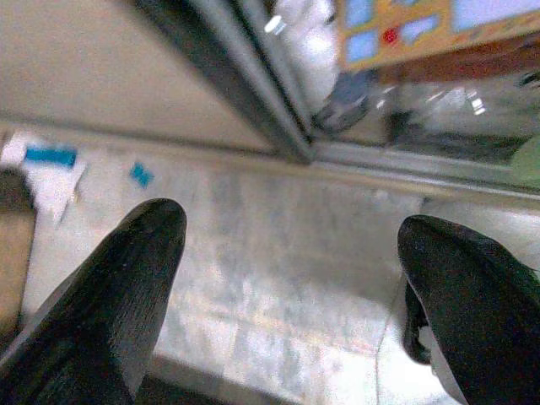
- further back: the spot at pixel (510, 60) or the spot at pixel (375, 215): spot at pixel (375, 215)
- the spot at pixel (280, 245) to the spot at pixel (385, 160) dist (millimeters): 267
- distance from camera to the spot at pixel (326, 190) (millimeters): 681
- est. distance the spot at pixel (453, 335) to the spot at pixel (478, 292) (millimeters): 15
- farther from camera (the spot at pixel (280, 245) vs the spot at pixel (453, 335)): spot at pixel (280, 245)
- lens-to-spot at pixel (385, 160) distance (millimeters): 569
